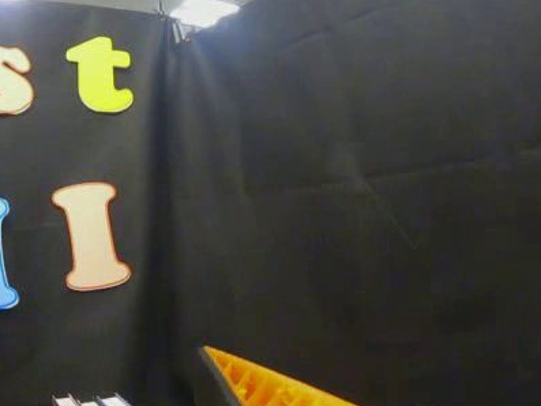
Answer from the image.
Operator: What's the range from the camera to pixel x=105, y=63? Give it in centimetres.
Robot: 109.2 centimetres
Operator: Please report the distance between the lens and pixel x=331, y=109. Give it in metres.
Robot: 0.920 metres
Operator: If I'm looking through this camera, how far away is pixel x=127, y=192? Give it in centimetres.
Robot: 104.4 centimetres
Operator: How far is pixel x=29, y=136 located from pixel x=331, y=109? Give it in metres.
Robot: 0.709 metres
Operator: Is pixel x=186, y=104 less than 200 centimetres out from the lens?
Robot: Yes
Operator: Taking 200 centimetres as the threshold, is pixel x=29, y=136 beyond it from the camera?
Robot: No
